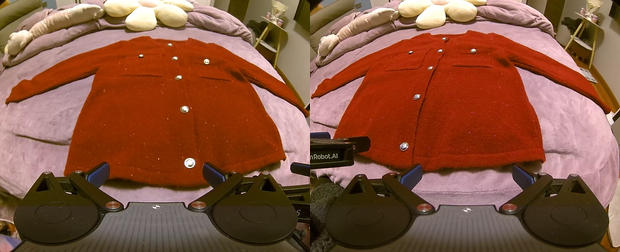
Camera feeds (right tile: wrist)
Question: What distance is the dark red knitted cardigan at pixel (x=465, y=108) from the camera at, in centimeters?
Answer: About 28.1 centimeters.

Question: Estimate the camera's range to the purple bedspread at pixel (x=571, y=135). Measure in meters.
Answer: About 0.258 meters.

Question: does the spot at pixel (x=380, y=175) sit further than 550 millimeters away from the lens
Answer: No.

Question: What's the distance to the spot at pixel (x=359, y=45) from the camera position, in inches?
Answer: About 22.7 inches.

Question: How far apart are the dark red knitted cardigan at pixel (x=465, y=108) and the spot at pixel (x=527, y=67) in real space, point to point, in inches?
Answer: About 9.4 inches.

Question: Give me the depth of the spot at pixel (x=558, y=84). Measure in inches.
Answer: About 13.4 inches.

